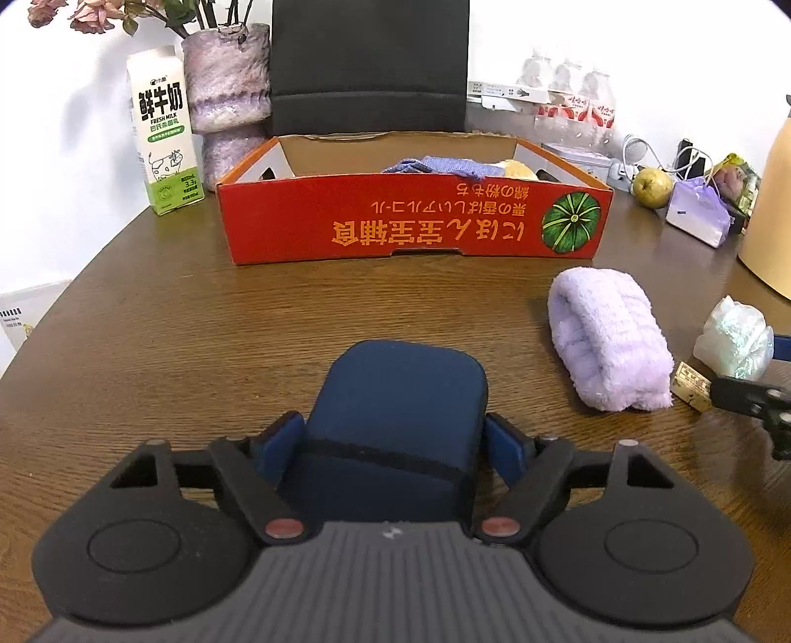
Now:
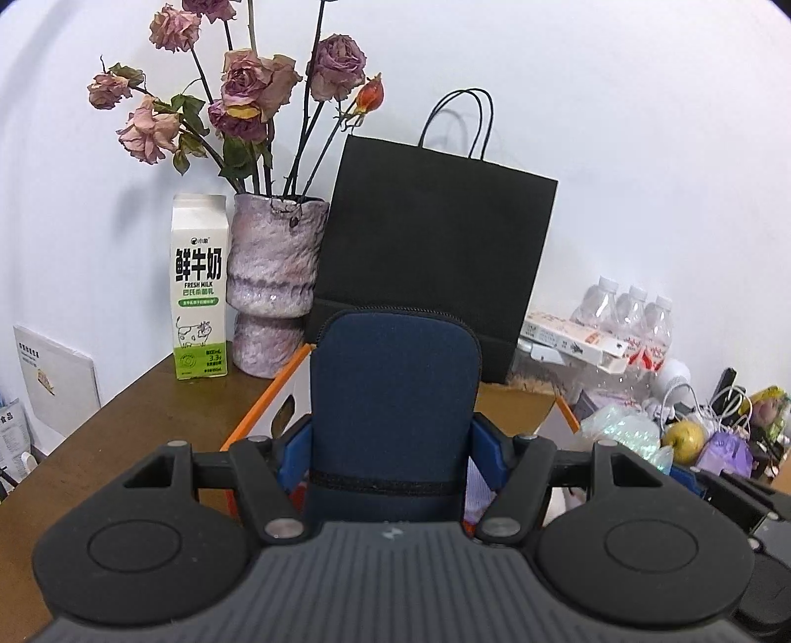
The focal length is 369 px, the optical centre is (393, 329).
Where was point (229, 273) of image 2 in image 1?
[189, 103]
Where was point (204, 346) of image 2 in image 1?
[179, 174]
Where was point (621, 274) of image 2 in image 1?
[552, 44]
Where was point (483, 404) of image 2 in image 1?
[455, 153]
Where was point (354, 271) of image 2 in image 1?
[304, 64]
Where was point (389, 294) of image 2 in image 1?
[340, 75]
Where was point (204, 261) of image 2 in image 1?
[165, 96]
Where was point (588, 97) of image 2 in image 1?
out of view
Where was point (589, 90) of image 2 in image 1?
out of view
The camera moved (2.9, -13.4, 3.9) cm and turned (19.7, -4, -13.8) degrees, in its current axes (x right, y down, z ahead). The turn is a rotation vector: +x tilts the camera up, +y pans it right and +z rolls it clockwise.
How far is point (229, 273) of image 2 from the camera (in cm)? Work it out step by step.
Same point in image 1: (189, 103)
Lens distortion: too large to triangulate
Estimated depth ~ 42.2 cm
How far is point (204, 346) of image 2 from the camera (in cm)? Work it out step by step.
Same point in image 1: (179, 174)
Lens distortion: too large to triangulate
Estimated depth ~ 42.3 cm
